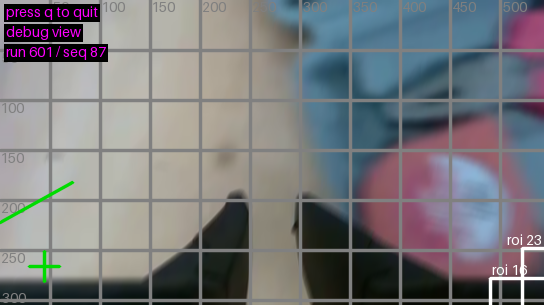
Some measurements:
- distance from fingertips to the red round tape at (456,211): 6.9 cm
